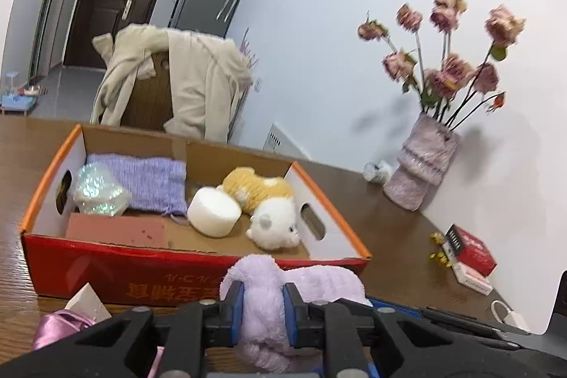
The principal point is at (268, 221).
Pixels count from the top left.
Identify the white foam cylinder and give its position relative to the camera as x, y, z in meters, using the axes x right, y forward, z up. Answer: (-0.058, 0.348, 0.003)
